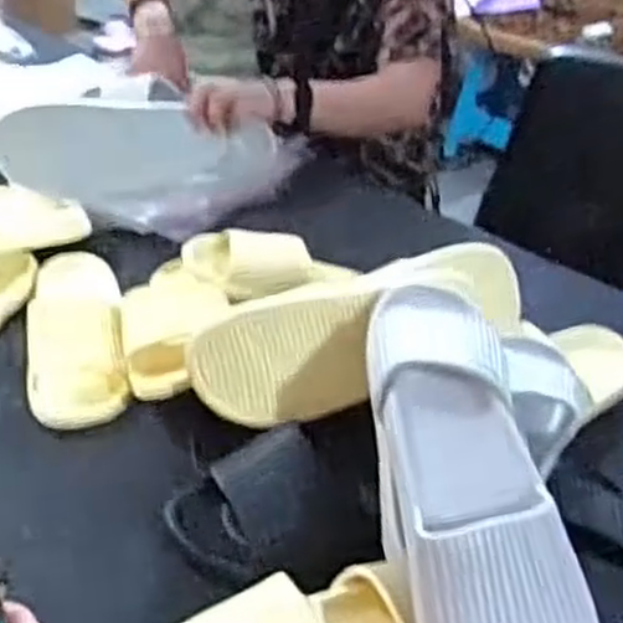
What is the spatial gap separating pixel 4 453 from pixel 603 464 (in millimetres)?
563

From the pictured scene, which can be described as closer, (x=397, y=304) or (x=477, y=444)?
(x=477, y=444)

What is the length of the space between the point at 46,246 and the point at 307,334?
36.8 centimetres

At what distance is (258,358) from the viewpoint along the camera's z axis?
2.721 ft

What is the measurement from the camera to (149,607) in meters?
0.731

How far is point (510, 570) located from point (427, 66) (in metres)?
0.893

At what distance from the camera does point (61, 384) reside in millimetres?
894

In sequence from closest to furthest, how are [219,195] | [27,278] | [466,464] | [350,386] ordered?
[466,464] → [350,386] → [27,278] → [219,195]

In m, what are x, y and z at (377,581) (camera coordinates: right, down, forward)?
(0.048, 0.194, 0.693)

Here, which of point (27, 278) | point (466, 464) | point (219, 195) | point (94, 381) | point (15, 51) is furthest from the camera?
point (15, 51)

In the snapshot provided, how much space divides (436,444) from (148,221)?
568 millimetres

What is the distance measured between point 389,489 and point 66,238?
527mm

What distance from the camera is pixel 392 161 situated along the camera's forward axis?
1.622 meters

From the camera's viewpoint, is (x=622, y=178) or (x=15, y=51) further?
(x=15, y=51)

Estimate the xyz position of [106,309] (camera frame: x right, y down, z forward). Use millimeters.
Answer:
(-197, -2, 926)

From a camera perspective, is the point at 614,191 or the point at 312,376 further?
the point at 614,191

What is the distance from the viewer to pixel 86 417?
2.925 feet

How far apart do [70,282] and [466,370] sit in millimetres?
453

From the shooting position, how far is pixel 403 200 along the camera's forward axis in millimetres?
1630

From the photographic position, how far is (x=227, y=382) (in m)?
0.828

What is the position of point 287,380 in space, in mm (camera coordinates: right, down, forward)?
(-21, 59, 831)

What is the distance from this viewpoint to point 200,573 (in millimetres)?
754

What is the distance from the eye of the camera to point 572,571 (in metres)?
0.637
